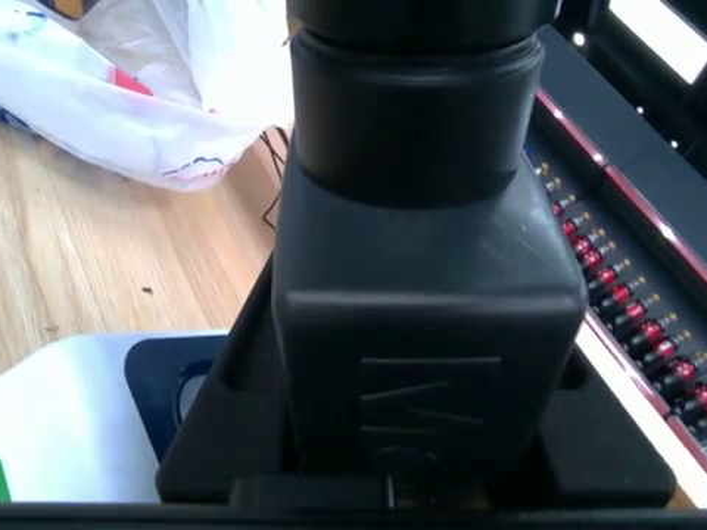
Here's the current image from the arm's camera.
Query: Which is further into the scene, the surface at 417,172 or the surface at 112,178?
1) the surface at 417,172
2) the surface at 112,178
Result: 2)
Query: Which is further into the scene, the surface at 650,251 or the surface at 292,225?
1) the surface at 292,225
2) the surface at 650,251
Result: 2)
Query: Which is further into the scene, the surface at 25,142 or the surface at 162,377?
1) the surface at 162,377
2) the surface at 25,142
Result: 2)
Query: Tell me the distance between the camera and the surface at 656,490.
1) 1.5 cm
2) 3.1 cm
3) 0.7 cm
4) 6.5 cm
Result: 4)
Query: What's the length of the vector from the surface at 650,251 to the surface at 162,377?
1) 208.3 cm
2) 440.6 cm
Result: 1)
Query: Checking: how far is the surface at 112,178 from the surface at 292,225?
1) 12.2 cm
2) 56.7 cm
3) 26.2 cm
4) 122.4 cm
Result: 3)
